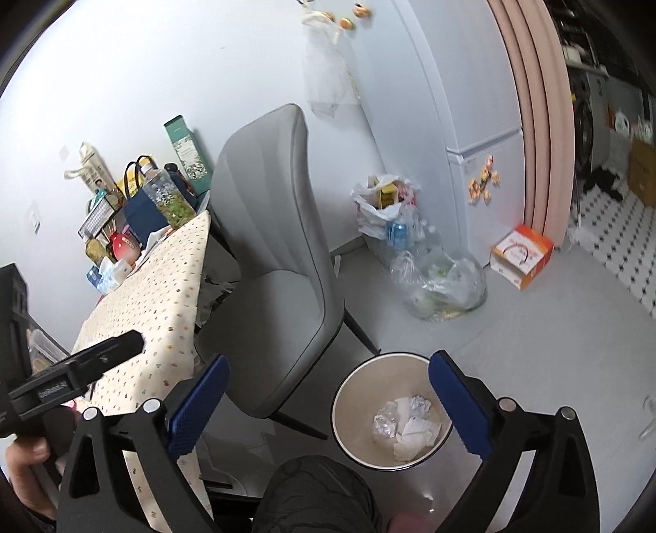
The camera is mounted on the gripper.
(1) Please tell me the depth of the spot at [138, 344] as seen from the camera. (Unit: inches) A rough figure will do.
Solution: About 6 in.
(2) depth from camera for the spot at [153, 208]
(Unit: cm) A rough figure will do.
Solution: Estimated at 64 cm.
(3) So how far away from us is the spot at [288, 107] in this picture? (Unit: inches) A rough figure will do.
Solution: I'd say 17 in.
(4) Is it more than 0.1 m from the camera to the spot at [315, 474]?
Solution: yep
